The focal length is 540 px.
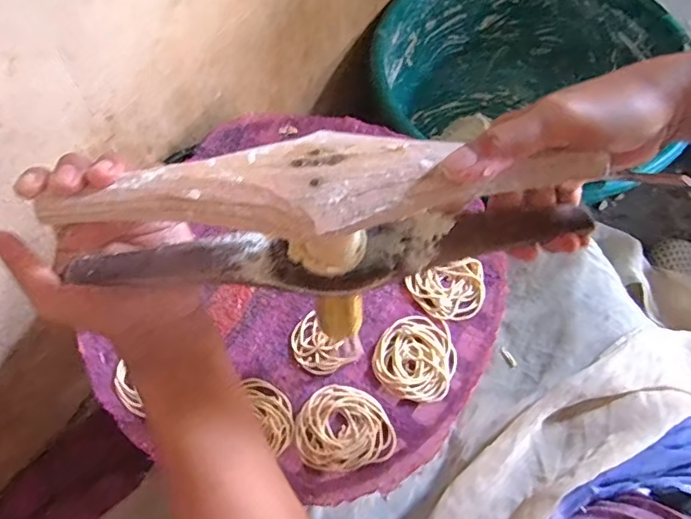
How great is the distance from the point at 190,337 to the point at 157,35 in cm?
28.7

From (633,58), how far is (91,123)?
808 mm

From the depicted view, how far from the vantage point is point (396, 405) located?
0.43 meters

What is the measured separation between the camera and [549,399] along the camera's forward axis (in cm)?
49.9

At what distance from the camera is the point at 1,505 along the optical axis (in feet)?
2.03

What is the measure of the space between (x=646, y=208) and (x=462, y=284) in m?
0.52

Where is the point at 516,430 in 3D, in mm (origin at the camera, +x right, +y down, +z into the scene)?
(158, 159, 497)

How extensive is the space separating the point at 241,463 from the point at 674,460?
0.38 m

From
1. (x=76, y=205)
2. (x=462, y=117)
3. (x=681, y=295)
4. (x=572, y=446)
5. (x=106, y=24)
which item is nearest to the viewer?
(x=76, y=205)

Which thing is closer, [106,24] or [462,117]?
[106,24]

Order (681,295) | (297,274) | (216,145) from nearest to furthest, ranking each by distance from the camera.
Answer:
(297,274)
(216,145)
(681,295)

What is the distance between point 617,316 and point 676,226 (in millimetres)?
361

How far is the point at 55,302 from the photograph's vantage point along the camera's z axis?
0.32 metres

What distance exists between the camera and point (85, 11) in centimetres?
39.6

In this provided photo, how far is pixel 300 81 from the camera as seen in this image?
70.0 cm

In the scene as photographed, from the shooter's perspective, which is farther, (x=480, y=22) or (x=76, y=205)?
(x=480, y=22)

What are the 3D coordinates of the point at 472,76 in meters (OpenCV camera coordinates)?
(0.228, -0.329, 0.963)

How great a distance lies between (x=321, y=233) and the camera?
10.54 inches

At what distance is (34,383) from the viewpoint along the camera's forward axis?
22.87 inches

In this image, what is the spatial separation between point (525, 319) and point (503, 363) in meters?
0.06

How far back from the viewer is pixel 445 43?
0.92 meters

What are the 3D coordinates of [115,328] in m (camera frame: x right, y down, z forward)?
(-0.141, 0.042, 0.328)

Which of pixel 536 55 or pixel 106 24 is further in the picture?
pixel 536 55
